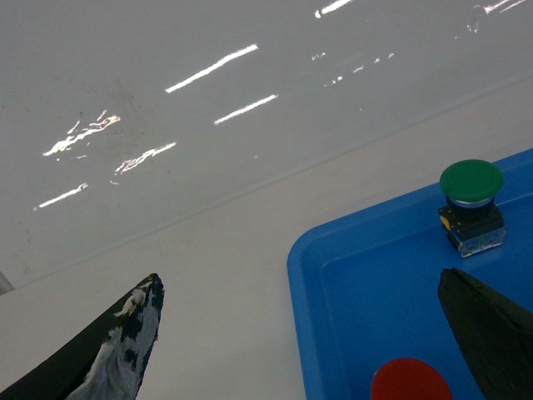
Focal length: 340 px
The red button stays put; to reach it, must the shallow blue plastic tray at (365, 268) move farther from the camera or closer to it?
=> closer
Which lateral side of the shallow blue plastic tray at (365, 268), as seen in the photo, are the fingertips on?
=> left
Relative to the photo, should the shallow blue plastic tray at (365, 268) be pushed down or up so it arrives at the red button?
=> down
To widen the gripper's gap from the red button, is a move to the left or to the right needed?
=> left
